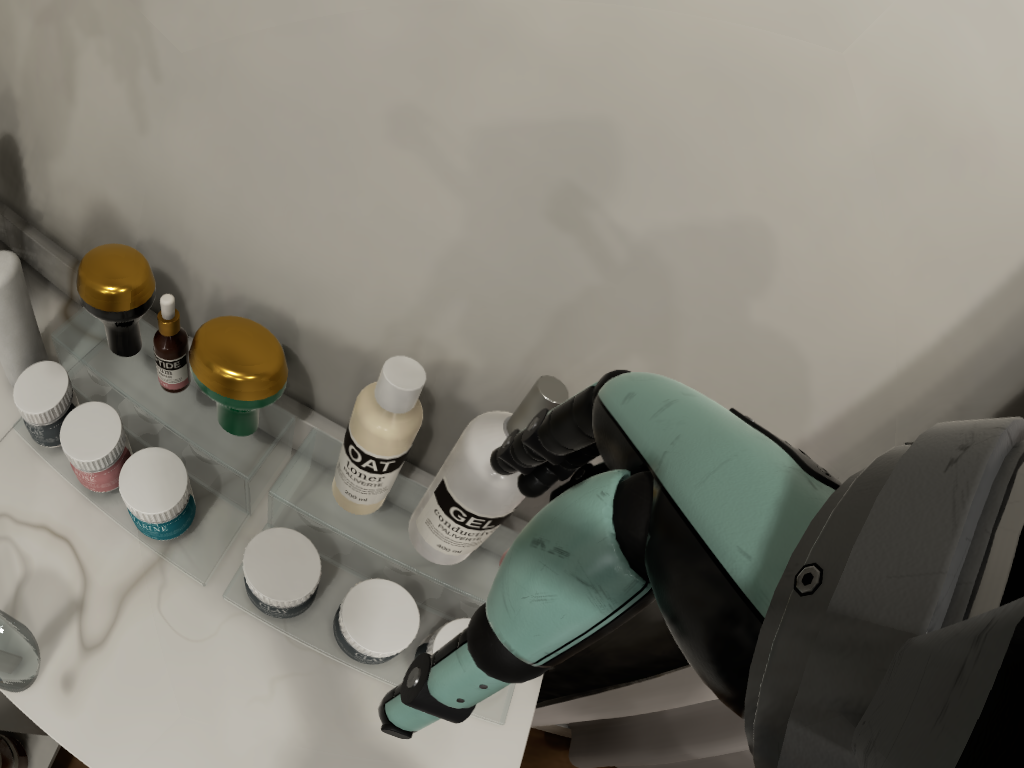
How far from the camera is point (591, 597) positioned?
3.33 inches

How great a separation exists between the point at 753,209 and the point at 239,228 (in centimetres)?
38.8

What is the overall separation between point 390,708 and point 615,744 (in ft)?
3.741

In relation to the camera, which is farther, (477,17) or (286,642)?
(286,642)

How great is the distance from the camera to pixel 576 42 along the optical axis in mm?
222

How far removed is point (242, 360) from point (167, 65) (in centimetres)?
25.9

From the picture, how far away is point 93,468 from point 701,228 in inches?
20.46

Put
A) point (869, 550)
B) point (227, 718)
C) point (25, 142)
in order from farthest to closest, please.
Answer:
point (25, 142) > point (227, 718) > point (869, 550)

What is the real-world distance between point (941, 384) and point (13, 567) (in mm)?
823

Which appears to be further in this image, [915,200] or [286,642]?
[286,642]

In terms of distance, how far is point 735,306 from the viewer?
0.299 m

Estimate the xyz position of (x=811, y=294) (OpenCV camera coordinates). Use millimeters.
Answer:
(197, -59, 277)

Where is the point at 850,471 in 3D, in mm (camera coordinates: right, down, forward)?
(300, 78, 358)

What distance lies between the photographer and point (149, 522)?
0.329m

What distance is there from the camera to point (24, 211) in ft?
1.343

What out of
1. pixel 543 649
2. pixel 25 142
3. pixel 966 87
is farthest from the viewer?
pixel 25 142

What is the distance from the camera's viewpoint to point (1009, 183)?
0.178m

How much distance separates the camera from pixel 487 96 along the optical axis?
254 mm

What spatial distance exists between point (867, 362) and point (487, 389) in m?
0.301

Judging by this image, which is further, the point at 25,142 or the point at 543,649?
the point at 25,142

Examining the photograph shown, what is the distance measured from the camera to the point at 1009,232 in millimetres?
196

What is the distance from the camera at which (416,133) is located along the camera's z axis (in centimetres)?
27.8

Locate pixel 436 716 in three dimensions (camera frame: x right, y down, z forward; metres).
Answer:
(-0.021, 0.093, 0.113)
